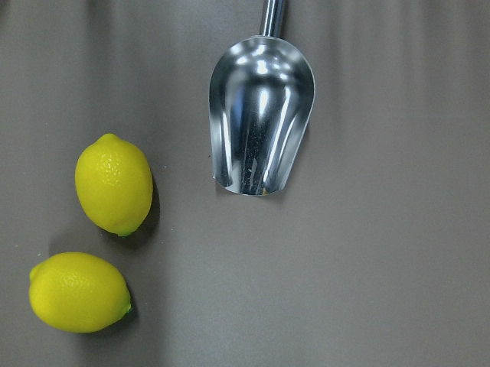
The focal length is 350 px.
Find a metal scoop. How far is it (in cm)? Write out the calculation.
Pixel: (262, 127)
Edge pixels: (262, 17), (262, 195)
Apparent size = 195 - 17 = 178 px
Actual size: about 16.8 cm
Distance from the camera = focal length * actual size / apparent size = 350 * 16.8 / 178 = 33.0 cm
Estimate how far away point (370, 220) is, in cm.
37.2
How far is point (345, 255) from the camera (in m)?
0.372
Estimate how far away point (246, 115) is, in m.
0.335
